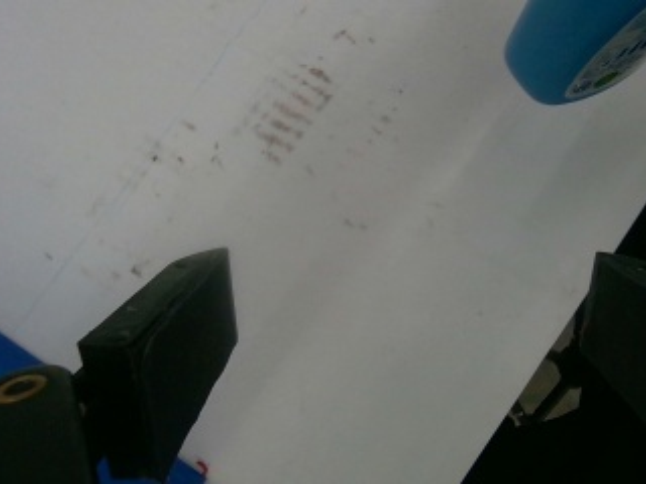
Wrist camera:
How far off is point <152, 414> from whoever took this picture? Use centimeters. 7 cm
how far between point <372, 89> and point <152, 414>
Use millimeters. 274 mm
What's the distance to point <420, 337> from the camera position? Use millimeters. 290 mm
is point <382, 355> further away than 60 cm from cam no
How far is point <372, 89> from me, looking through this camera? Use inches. 12 in
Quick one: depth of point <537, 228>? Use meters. 0.29 m
